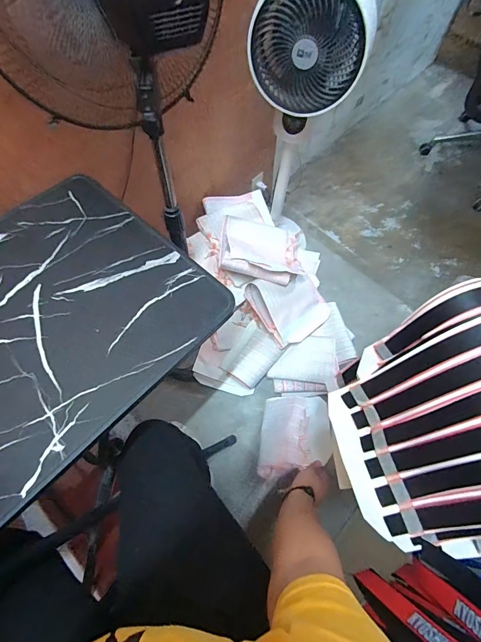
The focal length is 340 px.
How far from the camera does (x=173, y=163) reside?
35.52 inches

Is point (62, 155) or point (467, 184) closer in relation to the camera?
point (62, 155)

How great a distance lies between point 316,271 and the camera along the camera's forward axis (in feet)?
4.083

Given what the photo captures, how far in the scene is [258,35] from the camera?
64.5cm

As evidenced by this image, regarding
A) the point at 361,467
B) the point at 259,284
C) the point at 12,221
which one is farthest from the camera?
the point at 259,284

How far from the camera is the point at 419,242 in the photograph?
4.398 feet

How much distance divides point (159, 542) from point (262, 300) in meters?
0.656

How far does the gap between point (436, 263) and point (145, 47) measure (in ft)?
4.034

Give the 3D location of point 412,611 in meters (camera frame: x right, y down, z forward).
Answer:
(0.197, 0.333, 0.393)

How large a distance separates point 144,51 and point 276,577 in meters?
0.692

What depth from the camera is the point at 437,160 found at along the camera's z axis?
58.21 inches

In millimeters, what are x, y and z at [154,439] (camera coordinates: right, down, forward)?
(-145, 199, 577)

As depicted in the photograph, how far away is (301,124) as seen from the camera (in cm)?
83.9

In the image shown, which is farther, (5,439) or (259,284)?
(259,284)

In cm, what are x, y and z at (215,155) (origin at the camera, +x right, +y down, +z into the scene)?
(-7.5, -49.7, 102.7)

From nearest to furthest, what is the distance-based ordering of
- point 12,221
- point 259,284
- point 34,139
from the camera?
1. point 12,221
2. point 34,139
3. point 259,284

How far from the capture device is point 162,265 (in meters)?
0.517

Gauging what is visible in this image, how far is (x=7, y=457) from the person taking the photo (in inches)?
15.53

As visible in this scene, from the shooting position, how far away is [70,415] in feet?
1.370

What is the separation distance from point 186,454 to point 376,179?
1.440 metres

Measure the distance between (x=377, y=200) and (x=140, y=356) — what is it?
1.335m

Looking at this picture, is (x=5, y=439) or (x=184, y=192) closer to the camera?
(x=5, y=439)

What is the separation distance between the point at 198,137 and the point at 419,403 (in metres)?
0.842
